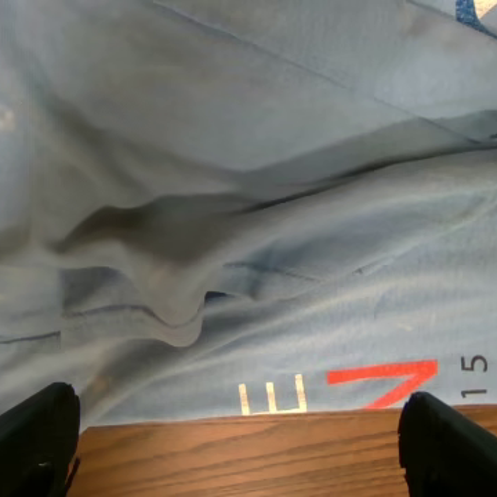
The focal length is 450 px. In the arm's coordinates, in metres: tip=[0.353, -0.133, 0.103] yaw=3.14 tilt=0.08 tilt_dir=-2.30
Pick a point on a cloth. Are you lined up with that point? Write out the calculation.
Cloth: at (243, 213)
Where the gripper would land: (228, 241)
Gap right in the picture ≈ 0.007 m
Gap up in the picture ≈ 0.011 m
Picture right, in the arm's axes = (cos(yaw), sin(yaw)) = (cos(3.14), sin(3.14)) = (-1.000, 0.002)
Picture up, in the arm's axes = (-sin(yaw), cos(yaw)) = (-0.002, -1.000)
Move = gap right × picture right + gap up × picture up = 0.007 × (-1.000, 0.002) + 0.011 × (-0.002, -1.000) = (-0.007, -0.011) m
New position = tip + move = (0.353, -0.133) + (-0.007, -0.011) = (0.346, -0.144) m
Length of the move = √((-0.007)² + (-0.011)²) = 0.013 m
Lined up (within 0.02 m)? 0.013 < 0.02, so yes
